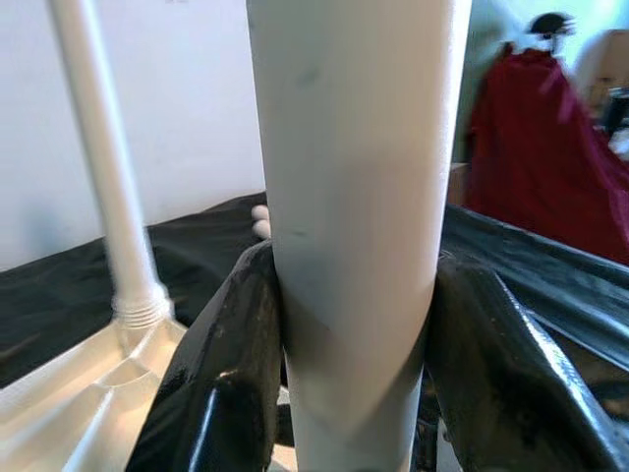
Determine the distance from pixel (299, 168) to pixel (337, 230). (in cm) Use a full sentence. Answer: The vector from pixel (299, 168) to pixel (337, 230) has a length of 1.2 centimeters.
Say whether pixel (336, 82) is located less than 10 centimeters from the camera that shot this. True or false? Answer: true
From this vantage point, how far off is pixel (317, 264)? (in cm) Use a full sentence. Answer: The camera's distance to pixel (317, 264) comes out to 7.0 centimeters.
